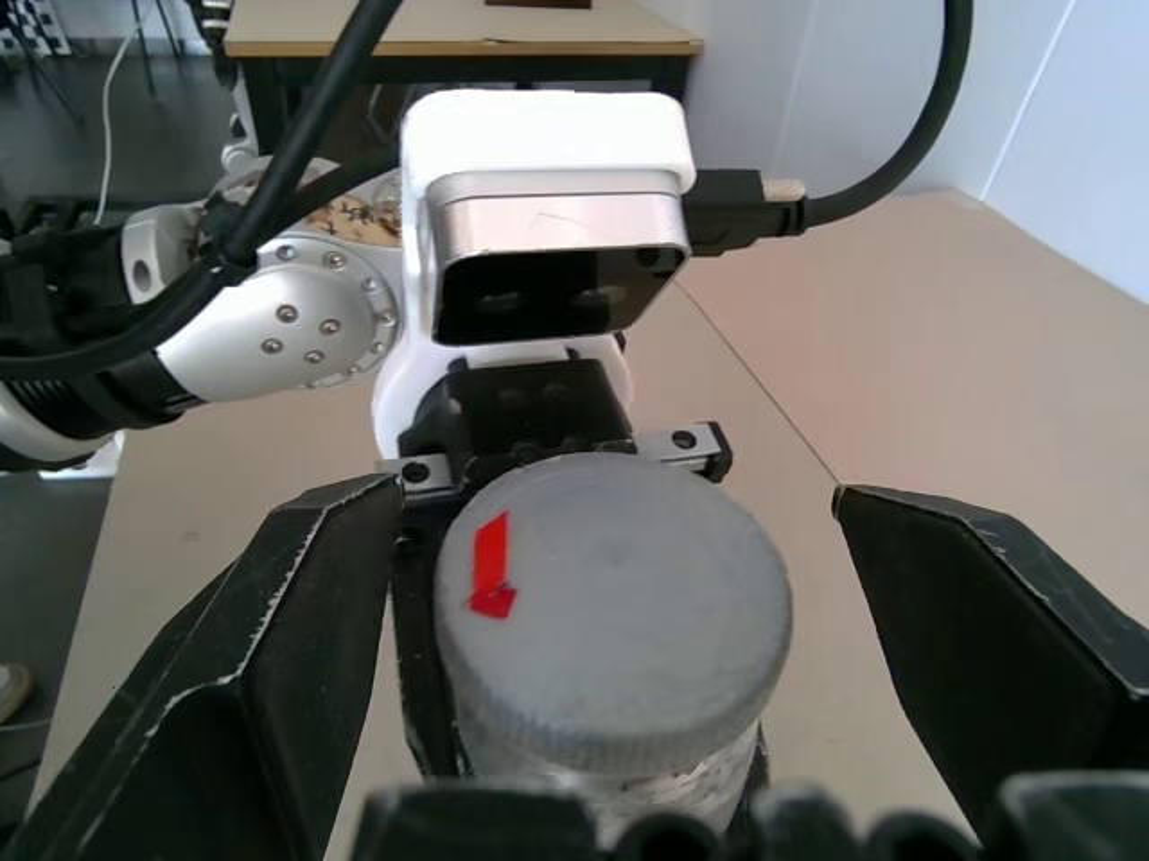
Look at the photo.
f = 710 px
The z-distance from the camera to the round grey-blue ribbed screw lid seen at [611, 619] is 3.5 in.
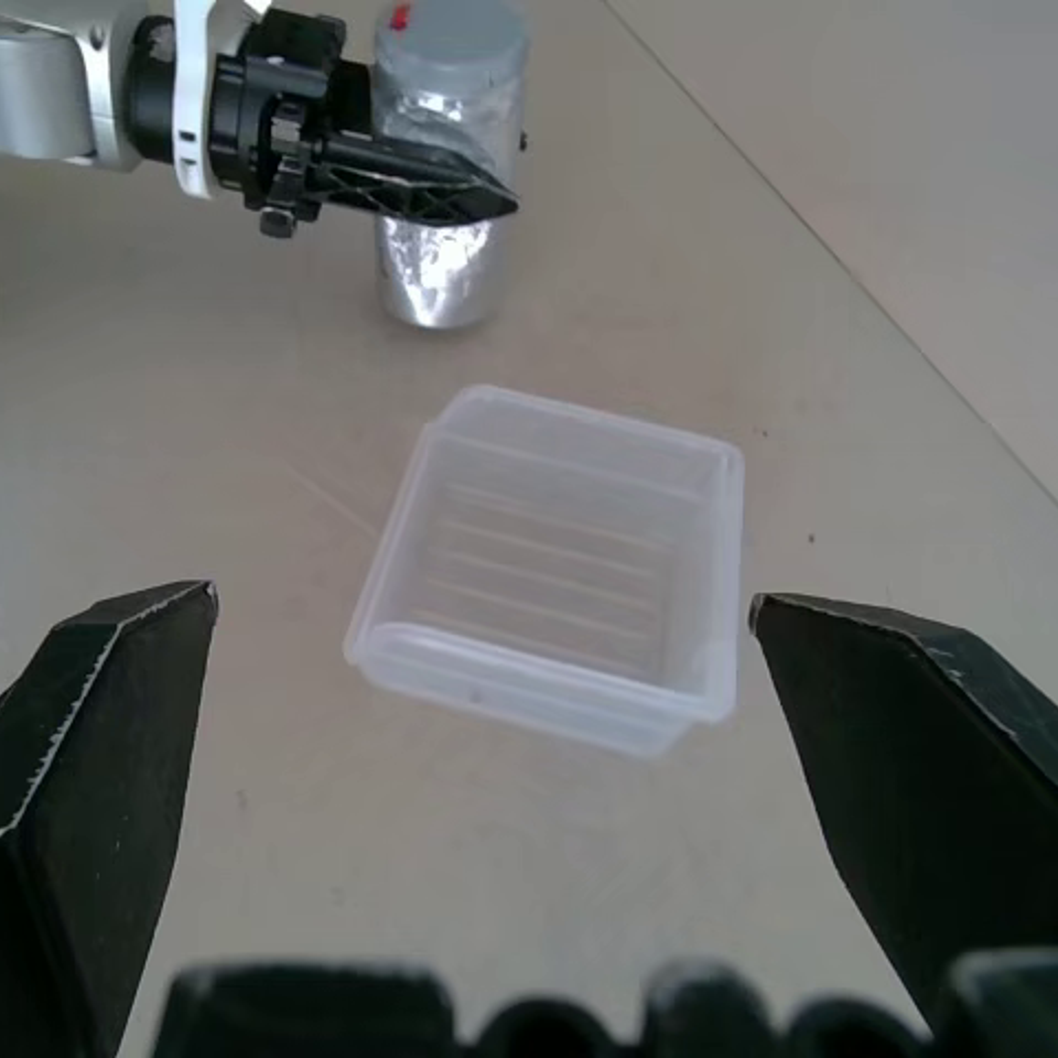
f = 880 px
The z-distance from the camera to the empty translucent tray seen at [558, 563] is 11.9 in.
